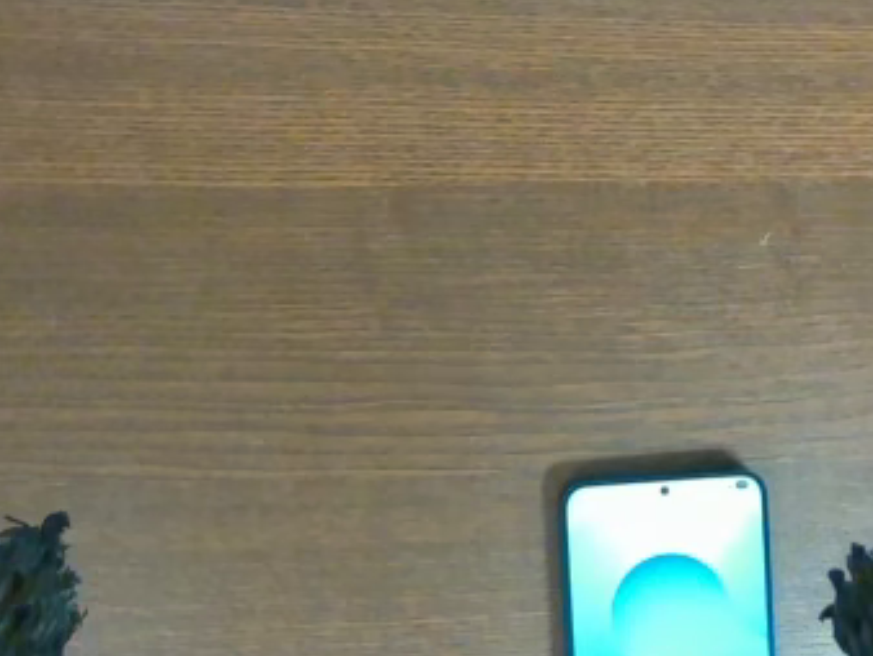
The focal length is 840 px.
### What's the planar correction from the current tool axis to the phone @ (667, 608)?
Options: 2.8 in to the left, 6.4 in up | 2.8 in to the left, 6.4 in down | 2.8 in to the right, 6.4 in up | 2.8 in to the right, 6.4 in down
2.8 in to the right, 6.4 in down

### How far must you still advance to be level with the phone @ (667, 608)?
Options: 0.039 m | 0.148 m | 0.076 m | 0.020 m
0.148 m

